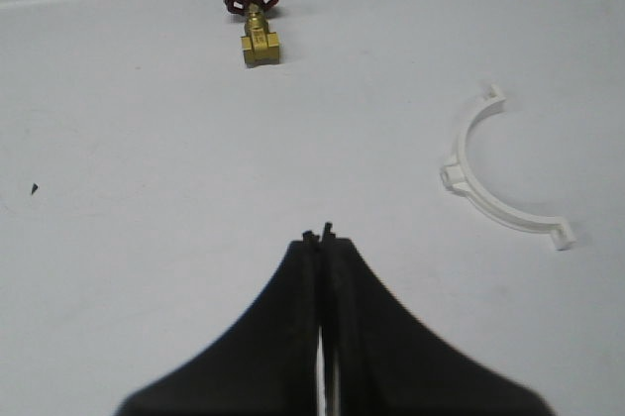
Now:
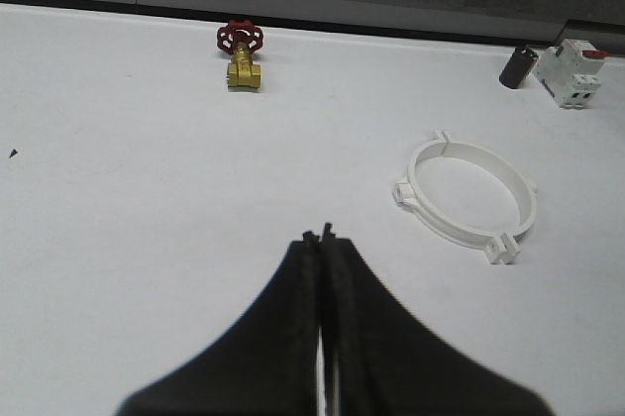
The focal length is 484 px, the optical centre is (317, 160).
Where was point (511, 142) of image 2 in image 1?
[591, 76]
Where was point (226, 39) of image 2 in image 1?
[236, 0]
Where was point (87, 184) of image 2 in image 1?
[111, 215]
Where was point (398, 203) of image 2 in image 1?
[448, 188]
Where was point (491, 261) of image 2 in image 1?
[558, 248]
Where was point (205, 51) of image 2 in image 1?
[215, 15]
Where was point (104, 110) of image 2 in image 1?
[117, 118]
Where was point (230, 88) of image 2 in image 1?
[247, 64]
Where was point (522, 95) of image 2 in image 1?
[608, 2]
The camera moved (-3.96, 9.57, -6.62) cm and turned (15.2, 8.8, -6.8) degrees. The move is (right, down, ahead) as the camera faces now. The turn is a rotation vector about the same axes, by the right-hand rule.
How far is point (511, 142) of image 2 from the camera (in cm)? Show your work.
In image 1: (591, 76)
Lens distortion: small
Corrected for the turn = (591, 76) rotated by (-15.2, -8.8, 6.8) degrees = (499, 233)
Shift in y = 233 - 142 = 91 px
Pixels from centre = 233 - 160 = 73 px
Depth = (focal length * move down - pixels from centre * move ahead) / shift = (484 * 9.57 - 73 * (-6.62)) / 91 = (4631.88 - (-483.26)) / 91 = 5115.14 / 91 = 56.2 cm
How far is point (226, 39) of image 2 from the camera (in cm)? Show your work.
In image 1: (236, 0)
Lens distortion: small
Corrected for the turn = (236, 0) rotated by (-15.2, -8.8, 6.8) degrees = (175, 118)
Shift in y = 118 - 39 = 79 px
Pixels from centre = 118 - 160 = -42 px
Depth = (focal length * move down - pixels from centre * move ahead) / shift = (484 * 9.57 - (-42) * (-6.62)) / 79 = (4631.88 - 278.04) / 79 = 4353.84 / 79 = 55.1 cm
